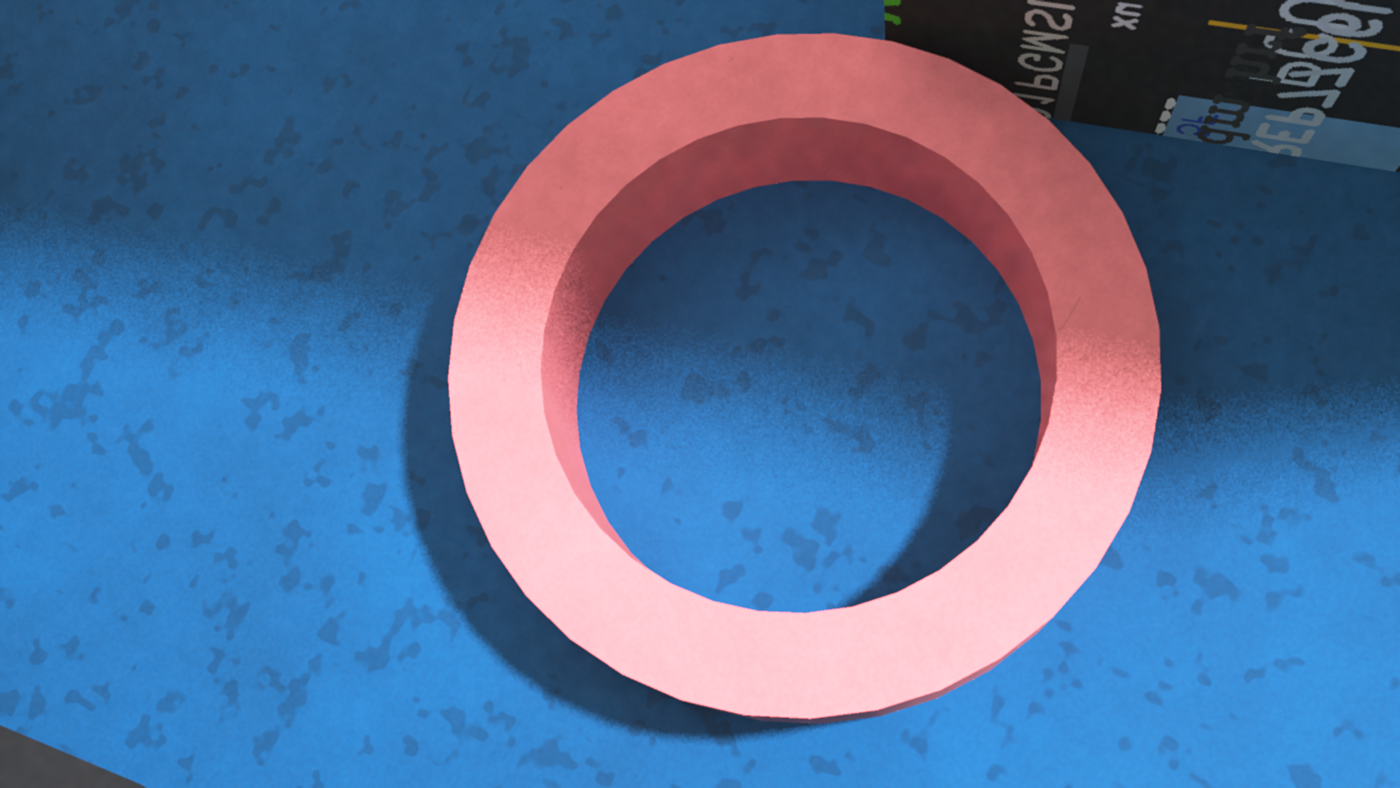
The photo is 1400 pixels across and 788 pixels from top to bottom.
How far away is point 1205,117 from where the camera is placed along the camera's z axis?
0.728 feet

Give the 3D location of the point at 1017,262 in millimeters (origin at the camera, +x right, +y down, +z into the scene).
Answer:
(49, -20, 216)

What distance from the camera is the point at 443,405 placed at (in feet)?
0.779

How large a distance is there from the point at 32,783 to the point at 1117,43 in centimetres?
17.1

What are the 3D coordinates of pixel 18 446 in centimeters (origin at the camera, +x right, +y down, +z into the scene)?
(-12.0, 0.9, 24.7)

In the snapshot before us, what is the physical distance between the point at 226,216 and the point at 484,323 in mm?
69

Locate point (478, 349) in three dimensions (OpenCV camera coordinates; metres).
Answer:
(-0.034, -0.007, 0.213)

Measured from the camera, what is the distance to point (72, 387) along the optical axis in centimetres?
24.8

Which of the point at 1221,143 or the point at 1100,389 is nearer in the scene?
the point at 1100,389

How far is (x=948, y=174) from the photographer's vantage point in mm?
215

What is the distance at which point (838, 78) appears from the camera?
21.6 centimetres

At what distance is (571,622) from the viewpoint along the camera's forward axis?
0.657 ft

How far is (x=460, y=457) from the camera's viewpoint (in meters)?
0.209

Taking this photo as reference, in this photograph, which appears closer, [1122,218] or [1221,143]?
[1122,218]

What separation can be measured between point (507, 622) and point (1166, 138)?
13.4 cm

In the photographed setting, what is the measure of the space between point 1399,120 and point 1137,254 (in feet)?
0.152

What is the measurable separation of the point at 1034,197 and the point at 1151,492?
50mm

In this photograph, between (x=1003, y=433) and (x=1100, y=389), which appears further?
(x=1003, y=433)

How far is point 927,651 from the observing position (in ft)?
0.631

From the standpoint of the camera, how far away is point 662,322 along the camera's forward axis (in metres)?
0.236

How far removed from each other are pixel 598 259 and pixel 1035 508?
0.262ft
